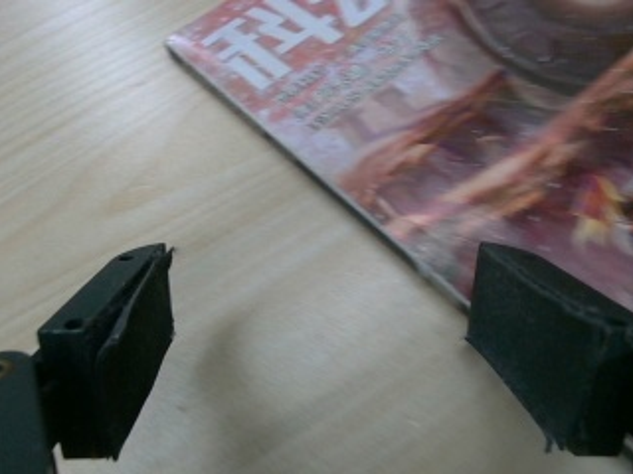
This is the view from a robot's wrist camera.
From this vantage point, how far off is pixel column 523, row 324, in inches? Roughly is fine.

3 in

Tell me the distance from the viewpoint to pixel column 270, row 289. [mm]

120 mm

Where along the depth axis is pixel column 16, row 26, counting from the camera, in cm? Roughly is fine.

20 cm

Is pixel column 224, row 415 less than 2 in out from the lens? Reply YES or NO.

NO

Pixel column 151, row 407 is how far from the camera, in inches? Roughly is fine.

4 in

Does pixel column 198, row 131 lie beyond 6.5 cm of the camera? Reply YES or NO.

YES

